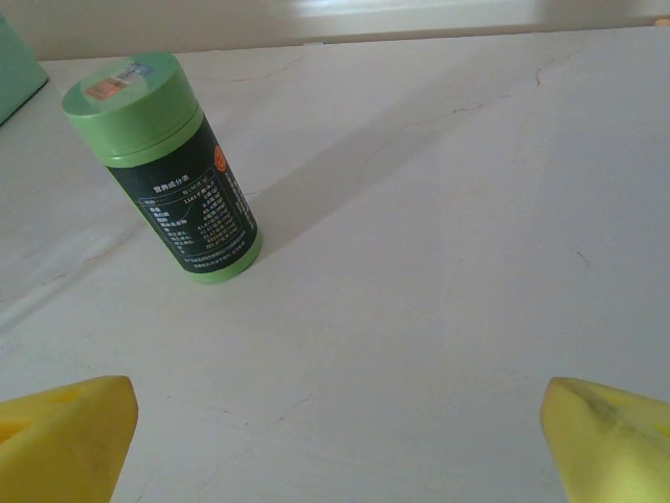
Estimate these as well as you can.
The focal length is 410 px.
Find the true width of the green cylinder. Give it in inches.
Roughly 1.8 inches.
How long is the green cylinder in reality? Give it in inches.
4.4 inches or so.
